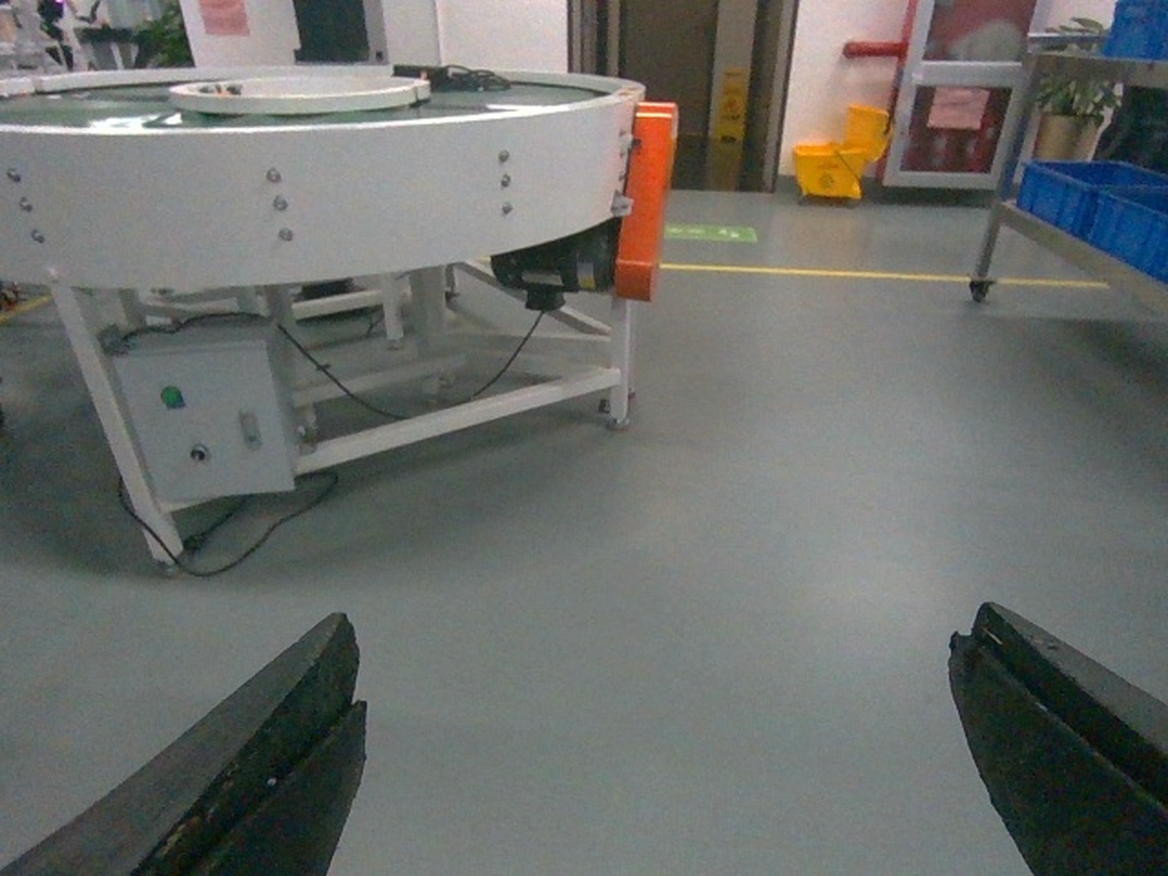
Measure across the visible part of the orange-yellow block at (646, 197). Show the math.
Physical size ≈ 43.8 cm
Endpoints: (633, 298), (659, 102)
Apparent size = √((659 − 633)² + (298 − 102)²) = 198 px
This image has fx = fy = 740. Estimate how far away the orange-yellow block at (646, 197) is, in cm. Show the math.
Distance = focal length × physical size ÷ apparent size = 740 × 43.8 ÷ 198 = 163.7 cm
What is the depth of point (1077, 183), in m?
2.34
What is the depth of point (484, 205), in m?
1.32
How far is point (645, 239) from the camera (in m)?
1.65
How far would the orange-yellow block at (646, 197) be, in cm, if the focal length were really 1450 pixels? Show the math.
Distance = focal length × physical size ÷ apparent size = 1450 × 43.8 ÷ 198 = 320.8 cm
